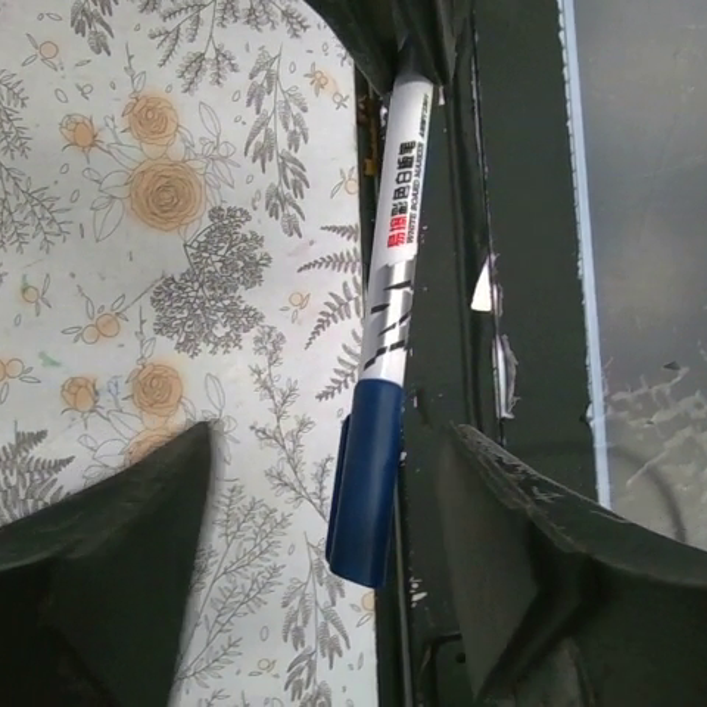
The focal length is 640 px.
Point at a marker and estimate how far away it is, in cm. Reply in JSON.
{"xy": [363, 507], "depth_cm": 13.1}
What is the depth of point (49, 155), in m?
0.334
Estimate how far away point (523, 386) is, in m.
0.375
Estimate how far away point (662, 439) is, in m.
0.391
